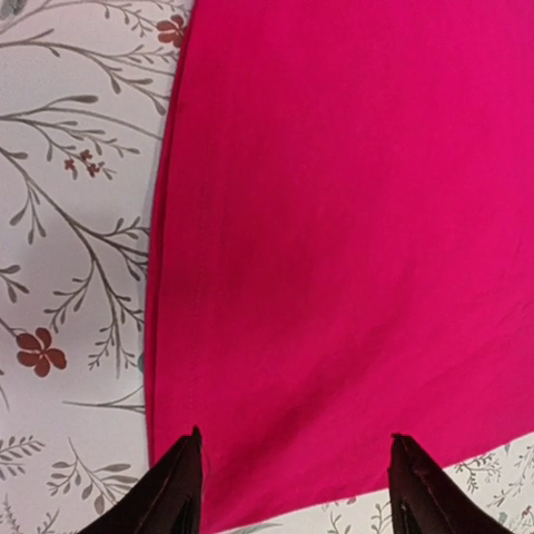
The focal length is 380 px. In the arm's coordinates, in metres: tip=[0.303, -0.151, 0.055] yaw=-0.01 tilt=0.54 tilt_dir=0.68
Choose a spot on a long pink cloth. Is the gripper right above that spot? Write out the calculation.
Long pink cloth: pixel (403, 244)
Going straight down, the gripper lands at: (239, 382)
Offset right in the image: about 0.076 m
Offset up in the image: about 0.051 m
Image right, in the arm's axes = (cos(yaw), sin(yaw)) = (cos(-0.01), sin(-0.01)) = (1.000, -0.010)
Image up, in the arm's axes = (-sin(yaw), cos(yaw)) = (0.010, 1.000)
Move = offset right * image right + offset up * image up = 0.076 * (1.000, -0.010) + 0.051 * (0.010, 1.000) = (0.077, 0.050) m
Goal = tip + move = (0.303, -0.151) + (0.077, 0.050) = (0.380, -0.101) m
Length of the move = sqrt(0.077^2 + 0.050^2) = 0.092 m
Lined up (within 0.02 m)? 0.092 >= 0.02, so no
